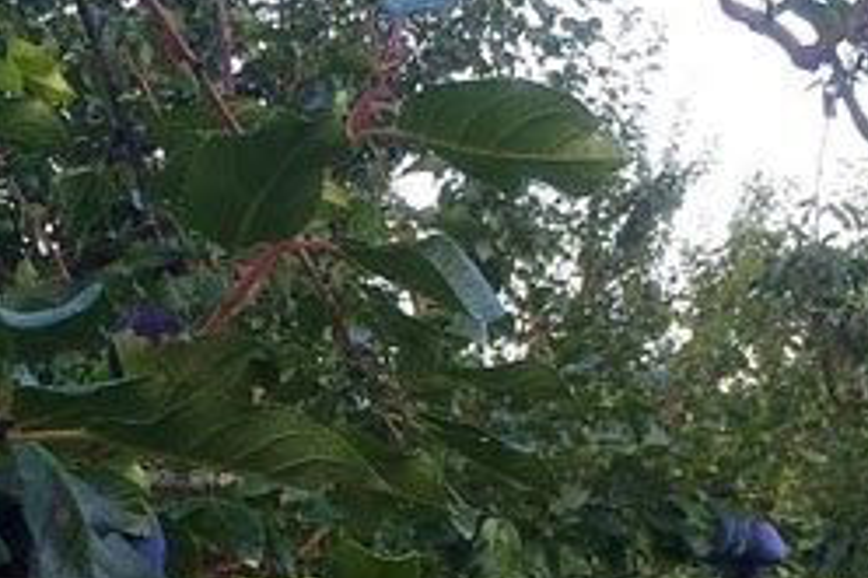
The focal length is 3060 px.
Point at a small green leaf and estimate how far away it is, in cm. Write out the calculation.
Pixel: (512, 134)
Edge pixels: (404, 106), (624, 162)
Apparent size = √((624 − 404)² + (162 − 106)²) = 227 px
True size ≈ 5.4 cm
Depth = focal length × true size ÷ apparent size = 3060 × 5.4 ÷ 227 = 72.8 cm
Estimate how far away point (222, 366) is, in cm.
65.6
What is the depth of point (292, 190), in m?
0.683
